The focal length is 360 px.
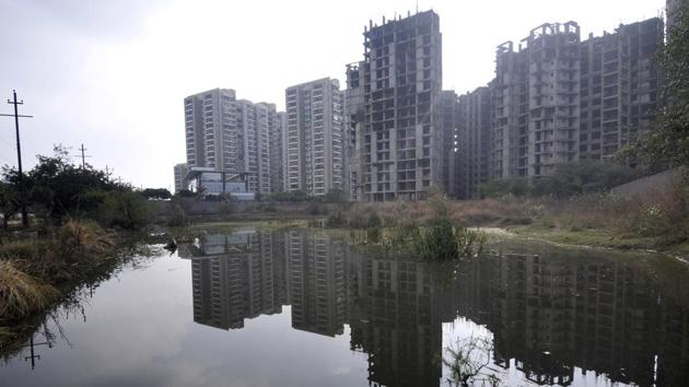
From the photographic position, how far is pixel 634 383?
4.14m

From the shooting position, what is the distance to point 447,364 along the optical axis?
4449 millimetres

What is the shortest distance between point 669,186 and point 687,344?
14.1m

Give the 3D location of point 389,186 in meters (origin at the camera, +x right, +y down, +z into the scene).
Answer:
(7.80, -1.22, 61.47)

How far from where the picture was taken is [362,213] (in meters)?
29.5

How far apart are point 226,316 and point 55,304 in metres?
4.26

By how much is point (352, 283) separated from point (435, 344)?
427 cm

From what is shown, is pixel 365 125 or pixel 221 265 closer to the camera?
pixel 221 265

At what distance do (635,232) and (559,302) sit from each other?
10.5 m

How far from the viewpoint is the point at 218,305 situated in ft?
26.7

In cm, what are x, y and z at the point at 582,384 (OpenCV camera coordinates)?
(281, 225, 422)

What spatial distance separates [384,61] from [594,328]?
6311 centimetres

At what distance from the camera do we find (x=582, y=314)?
6520mm

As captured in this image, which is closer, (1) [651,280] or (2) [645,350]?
(2) [645,350]

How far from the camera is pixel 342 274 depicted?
10711 millimetres

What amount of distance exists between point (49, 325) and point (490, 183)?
4933cm

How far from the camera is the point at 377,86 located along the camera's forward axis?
64.4m

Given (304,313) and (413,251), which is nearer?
(304,313)

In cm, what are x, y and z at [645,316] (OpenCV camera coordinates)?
(523, 214, 621)

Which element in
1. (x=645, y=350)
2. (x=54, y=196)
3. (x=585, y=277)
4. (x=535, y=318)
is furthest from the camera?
(x=54, y=196)

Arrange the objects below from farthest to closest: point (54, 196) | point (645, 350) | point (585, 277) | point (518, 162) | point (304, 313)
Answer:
point (518, 162)
point (54, 196)
point (585, 277)
point (304, 313)
point (645, 350)

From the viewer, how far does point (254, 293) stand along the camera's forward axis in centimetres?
922

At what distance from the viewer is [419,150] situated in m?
58.2
